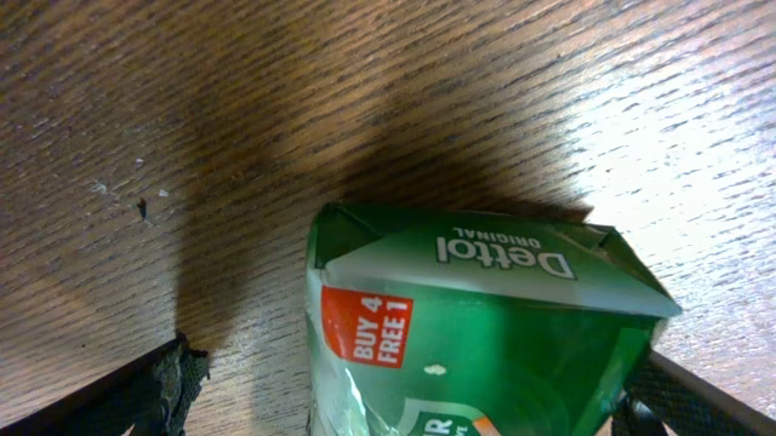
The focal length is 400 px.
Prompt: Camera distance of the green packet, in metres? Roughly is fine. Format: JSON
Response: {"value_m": 0.06}

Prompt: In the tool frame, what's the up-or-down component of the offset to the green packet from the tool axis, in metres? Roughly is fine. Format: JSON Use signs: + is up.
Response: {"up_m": 0.04}

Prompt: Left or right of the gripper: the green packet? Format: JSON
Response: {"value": "right"}

